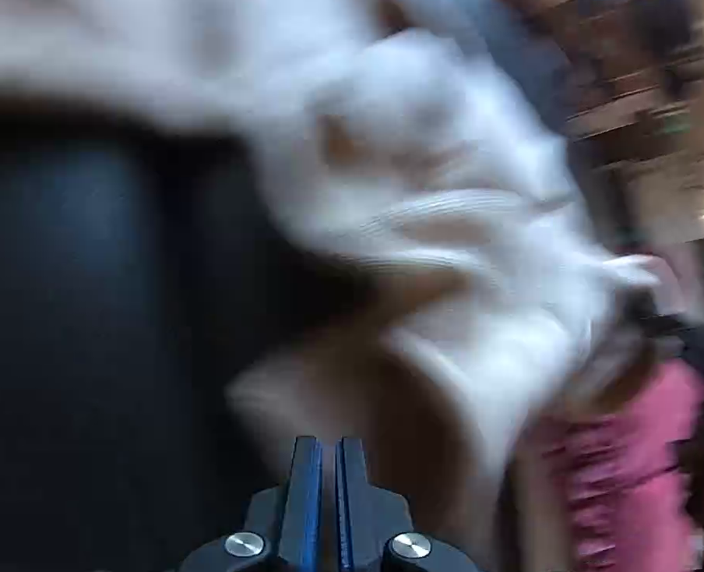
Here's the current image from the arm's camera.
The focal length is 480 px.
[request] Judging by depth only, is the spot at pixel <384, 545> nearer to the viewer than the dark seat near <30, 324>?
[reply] Yes.
